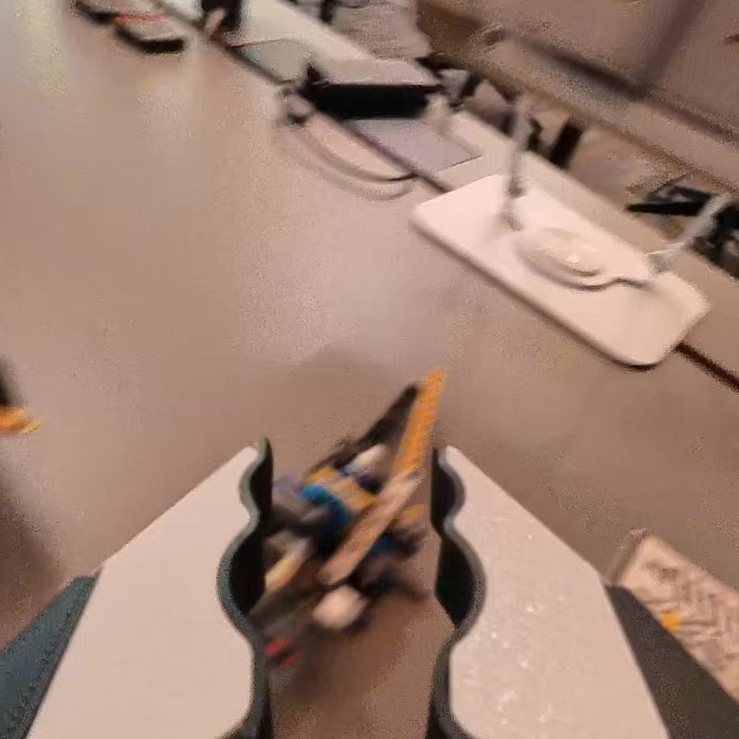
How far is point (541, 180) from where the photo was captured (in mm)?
674

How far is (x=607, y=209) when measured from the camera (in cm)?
66.4

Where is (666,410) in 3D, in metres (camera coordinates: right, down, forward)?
(0.204, 0.034, 0.444)

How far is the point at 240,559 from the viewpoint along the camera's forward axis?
0.10 meters

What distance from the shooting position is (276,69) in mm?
700

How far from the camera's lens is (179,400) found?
1.091 feet

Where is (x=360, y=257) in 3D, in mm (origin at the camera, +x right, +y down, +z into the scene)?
(-7, -73, 486)

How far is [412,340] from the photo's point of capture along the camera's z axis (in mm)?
428

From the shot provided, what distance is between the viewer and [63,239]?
0.41 metres

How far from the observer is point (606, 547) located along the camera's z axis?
0.33 meters

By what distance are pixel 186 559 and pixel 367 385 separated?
0.29 m

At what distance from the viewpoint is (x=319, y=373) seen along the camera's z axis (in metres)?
0.38

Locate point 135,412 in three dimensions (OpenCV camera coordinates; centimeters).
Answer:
(-11.9, 2.5, 31.9)
